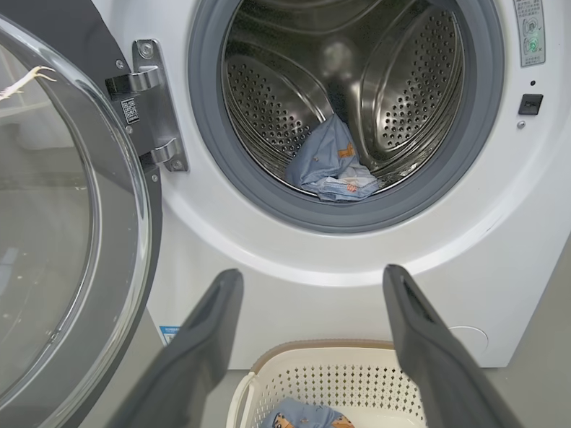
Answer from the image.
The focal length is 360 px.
1. Estimate the camera's range to the spot at pixel (515, 40). No need to be exact.
12 inches
2. Let me know how far beyond the spot at pixel (14, 397) the spot at pixel (187, 126) sits along the viewing direction. No need to be exact.
6 inches
3. How far off is the spot at pixel (492, 356) from whoever took this picture? No need to be exact.
21 inches
4. Is the spot at pixel (319, 416) in front of the spot at pixel (218, 40), as seen from the camera?
no
5. Camera distance of the spot at pixel (242, 151)? No need to be exact.
18 inches
